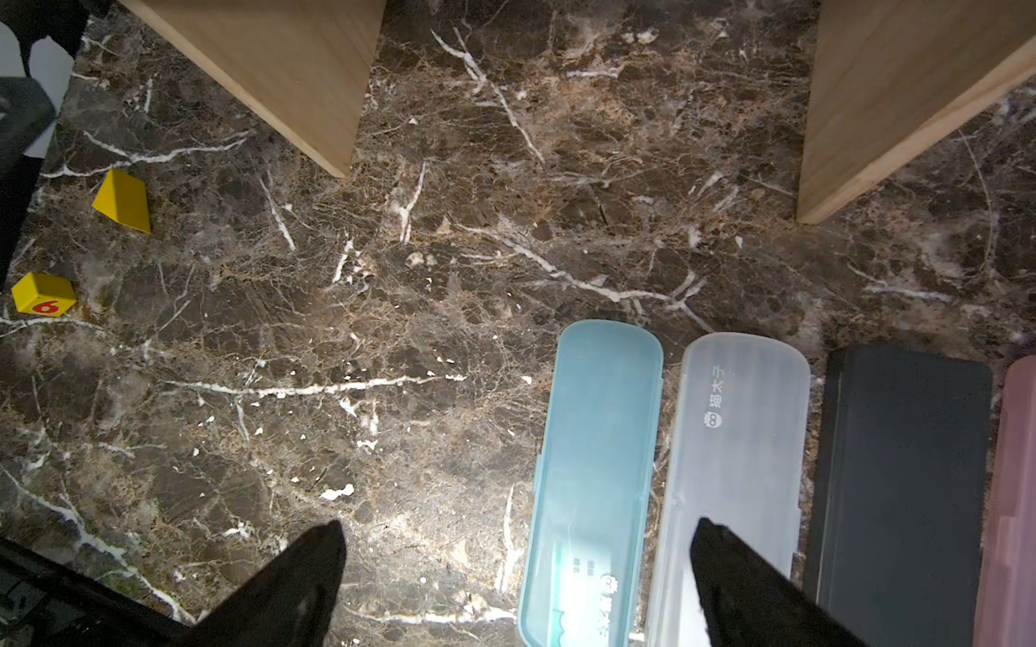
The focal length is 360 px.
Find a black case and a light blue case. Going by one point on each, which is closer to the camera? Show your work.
Black case: at (893, 556), depth ≈ 20.9 cm
Light blue case: at (577, 605), depth ≈ 24.2 cm
Comparison: 20.9 < 24.2
Closer: black case
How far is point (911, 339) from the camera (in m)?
0.239
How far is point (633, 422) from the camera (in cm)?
24.9
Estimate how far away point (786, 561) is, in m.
0.224
